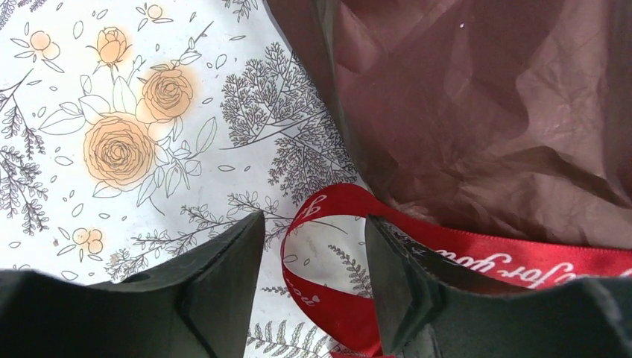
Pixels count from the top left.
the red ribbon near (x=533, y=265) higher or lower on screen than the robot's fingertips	lower
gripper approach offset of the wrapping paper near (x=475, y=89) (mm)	9
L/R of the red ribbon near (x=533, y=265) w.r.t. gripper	right
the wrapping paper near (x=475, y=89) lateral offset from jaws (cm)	right by 5.4
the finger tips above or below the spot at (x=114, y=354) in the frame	above
